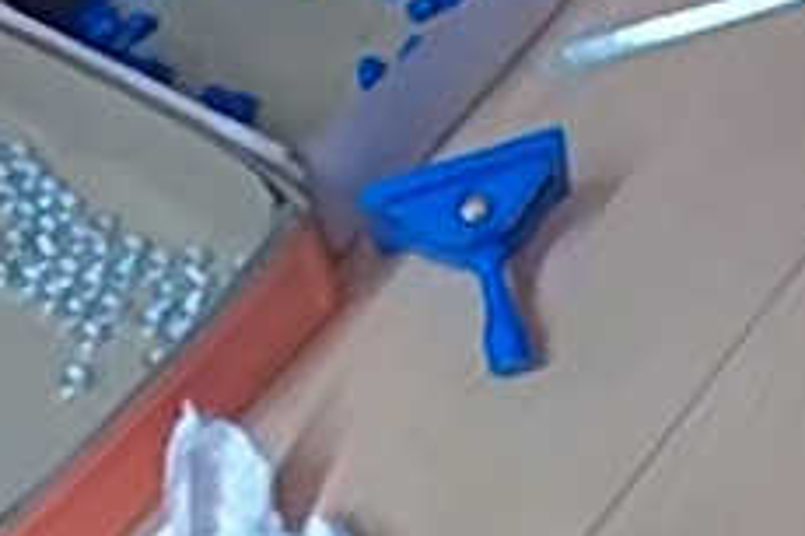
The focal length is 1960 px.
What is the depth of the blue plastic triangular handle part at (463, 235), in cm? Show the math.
Edge pixels: (504, 140), (504, 378)
True span ≈ 5.0 cm
Span in pixels = 378 - 140 = 238 px
Depth = focal length × true span / span in pixels = 1960 × 5.0 / 238 = 41.2 cm
